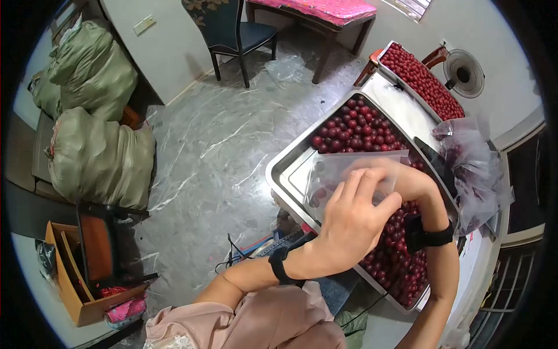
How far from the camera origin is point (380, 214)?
6.24 inches

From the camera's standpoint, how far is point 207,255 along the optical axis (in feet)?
3.64

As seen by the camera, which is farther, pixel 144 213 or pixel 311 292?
pixel 144 213

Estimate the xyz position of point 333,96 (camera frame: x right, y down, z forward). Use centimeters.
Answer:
(52.7, -72.0, 154.1)

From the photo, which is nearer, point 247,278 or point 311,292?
point 247,278

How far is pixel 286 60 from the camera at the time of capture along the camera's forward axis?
61.29 inches

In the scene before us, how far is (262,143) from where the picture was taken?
1.38 m

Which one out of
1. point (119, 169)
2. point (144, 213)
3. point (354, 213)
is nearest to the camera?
point (354, 213)

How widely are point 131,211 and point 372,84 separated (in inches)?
65.29

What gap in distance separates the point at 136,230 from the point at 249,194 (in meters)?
1.02

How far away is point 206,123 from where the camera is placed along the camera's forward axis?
1389mm

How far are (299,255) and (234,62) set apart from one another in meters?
1.88

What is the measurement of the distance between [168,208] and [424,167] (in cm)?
151.0

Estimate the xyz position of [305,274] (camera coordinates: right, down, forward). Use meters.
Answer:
(0.034, 0.129, 0.197)

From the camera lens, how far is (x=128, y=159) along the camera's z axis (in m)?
0.91

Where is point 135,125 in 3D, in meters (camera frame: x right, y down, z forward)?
(-1.386, -0.460, 1.283)

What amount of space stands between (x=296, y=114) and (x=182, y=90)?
45.37 inches

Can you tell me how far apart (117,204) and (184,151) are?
0.70m

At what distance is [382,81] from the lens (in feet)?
1.74

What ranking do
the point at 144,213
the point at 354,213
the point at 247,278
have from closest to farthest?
the point at 354,213 < the point at 247,278 < the point at 144,213

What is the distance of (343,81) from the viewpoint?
1651 millimetres

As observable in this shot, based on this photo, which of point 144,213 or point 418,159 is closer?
point 418,159

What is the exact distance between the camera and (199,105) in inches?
56.28
